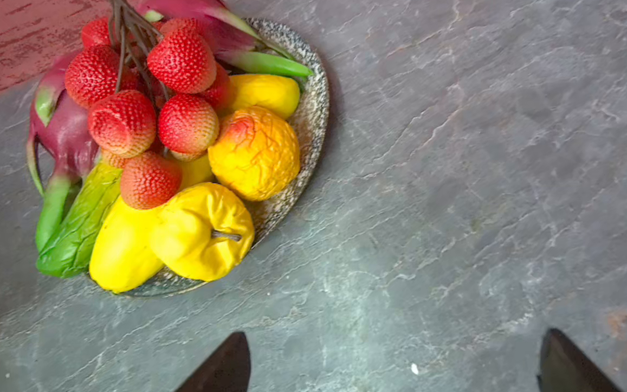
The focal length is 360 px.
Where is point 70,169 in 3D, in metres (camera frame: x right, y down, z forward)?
(-0.202, -0.024, 0.362)

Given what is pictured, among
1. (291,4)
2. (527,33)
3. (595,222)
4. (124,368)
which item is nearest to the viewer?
(595,222)

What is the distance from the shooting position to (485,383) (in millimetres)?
222

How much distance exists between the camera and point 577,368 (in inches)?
2.92

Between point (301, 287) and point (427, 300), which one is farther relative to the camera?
point (301, 287)

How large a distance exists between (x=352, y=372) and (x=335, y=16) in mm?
320

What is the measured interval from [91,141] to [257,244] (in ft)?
0.58

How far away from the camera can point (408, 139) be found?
298 mm

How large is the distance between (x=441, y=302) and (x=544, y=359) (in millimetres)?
166

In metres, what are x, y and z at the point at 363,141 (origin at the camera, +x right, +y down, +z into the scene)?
(0.045, -0.045, 0.316)

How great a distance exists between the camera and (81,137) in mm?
358

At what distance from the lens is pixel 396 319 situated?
0.26 metres

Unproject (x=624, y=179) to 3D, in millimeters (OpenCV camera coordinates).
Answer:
(217, -9, 218)

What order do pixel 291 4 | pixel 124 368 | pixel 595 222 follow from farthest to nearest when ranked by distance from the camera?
pixel 291 4 → pixel 124 368 → pixel 595 222

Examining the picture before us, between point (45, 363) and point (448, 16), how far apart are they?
0.45 metres

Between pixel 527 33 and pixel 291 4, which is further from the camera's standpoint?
pixel 291 4

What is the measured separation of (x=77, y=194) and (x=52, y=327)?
0.382 ft

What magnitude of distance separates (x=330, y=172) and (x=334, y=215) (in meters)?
0.04

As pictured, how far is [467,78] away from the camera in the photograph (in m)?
0.29

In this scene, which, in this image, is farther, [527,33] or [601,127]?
[527,33]

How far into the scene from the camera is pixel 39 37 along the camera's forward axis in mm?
548

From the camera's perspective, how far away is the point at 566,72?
0.26 meters

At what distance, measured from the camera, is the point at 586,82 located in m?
0.25
